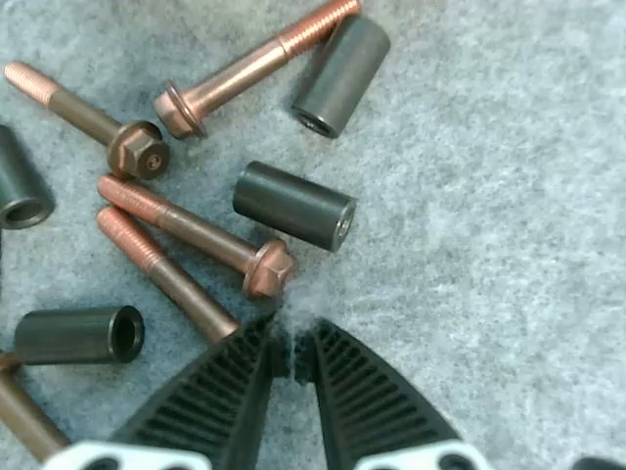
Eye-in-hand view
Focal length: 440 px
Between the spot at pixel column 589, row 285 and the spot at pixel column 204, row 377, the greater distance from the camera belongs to the spot at pixel column 589, row 285.
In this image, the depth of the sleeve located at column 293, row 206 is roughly 124 millimetres.
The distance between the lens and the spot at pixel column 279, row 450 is 134 millimetres.
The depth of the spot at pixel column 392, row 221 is 138 millimetres.
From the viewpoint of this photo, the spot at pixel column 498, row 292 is 131 millimetres away.
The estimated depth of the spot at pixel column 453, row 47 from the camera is 143 millimetres.
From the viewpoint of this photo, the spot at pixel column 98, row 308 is 135 millimetres away.
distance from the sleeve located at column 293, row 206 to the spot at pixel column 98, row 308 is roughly 68 millimetres
